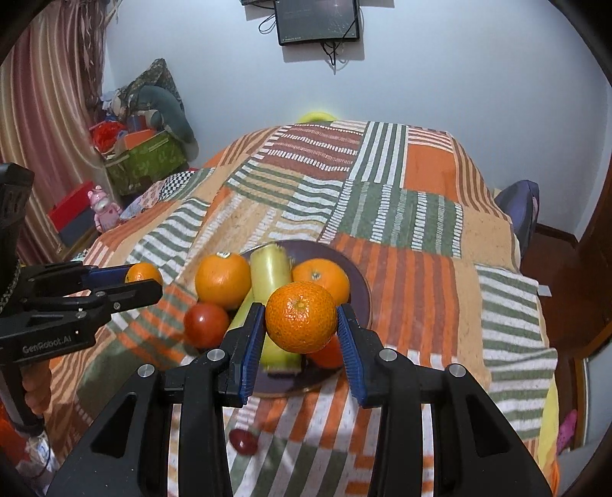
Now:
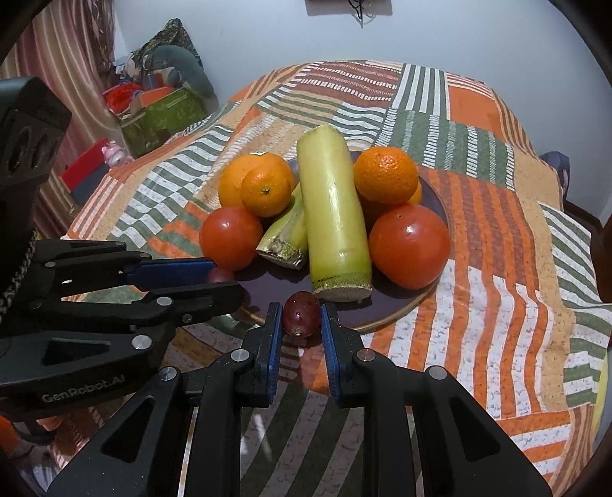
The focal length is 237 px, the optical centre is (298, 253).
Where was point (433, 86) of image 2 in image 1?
[392, 148]
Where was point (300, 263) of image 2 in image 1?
hidden
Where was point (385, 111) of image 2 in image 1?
[342, 184]
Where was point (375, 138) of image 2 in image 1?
[329, 216]
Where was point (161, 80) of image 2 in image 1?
[144, 122]
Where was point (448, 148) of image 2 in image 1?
[396, 221]
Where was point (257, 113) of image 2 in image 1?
[227, 193]
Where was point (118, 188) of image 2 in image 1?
[109, 255]
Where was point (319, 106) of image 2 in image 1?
[282, 182]
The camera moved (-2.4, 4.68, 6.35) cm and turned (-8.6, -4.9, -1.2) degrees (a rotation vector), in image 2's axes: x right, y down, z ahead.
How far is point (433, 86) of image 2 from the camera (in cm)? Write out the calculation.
Match in image 1: (392, 148)
Lens distortion: too large to triangulate
Depth by eye ≈ 32.8 cm
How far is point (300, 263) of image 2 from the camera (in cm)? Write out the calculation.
Match in image 1: hidden, so can't triangulate
Depth by eye ≈ 15.2 cm
